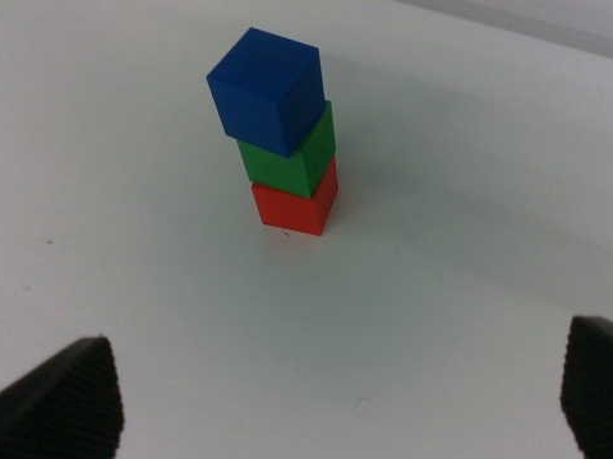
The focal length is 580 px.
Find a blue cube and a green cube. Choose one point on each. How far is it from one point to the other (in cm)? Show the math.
Blue cube: at (264, 80), depth ≈ 34.1 cm
Green cube: at (290, 174), depth ≈ 40.0 cm
Difference in the image plane ≈ 5.1 cm
Depth difference = 40.0 − 34.1 = 5.9 cm
Distance = √(difference in the image plane² + depth difference²) = √(5.1² + 5.9²) = 7.8 cm
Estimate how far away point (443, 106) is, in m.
0.521
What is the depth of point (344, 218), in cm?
46.1
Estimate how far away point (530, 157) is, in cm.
48.2
